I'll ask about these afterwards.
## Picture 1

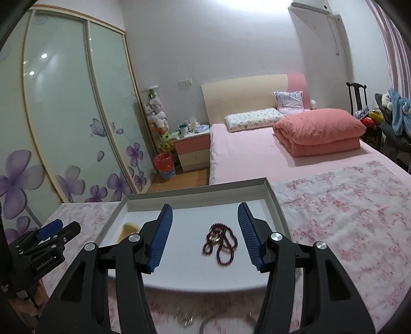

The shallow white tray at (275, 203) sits 0.8ft from the camera.
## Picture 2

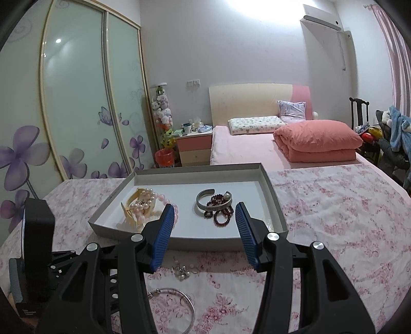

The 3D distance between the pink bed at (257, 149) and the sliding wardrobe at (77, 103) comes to 5.1ft.
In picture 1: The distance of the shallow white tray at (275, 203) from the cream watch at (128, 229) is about 0.8ft.
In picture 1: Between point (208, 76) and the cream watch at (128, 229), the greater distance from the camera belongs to point (208, 76).
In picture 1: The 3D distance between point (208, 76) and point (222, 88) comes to 0.8ft.
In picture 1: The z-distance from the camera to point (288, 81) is 5.5ft.
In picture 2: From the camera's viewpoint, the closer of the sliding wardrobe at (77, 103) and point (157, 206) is point (157, 206).
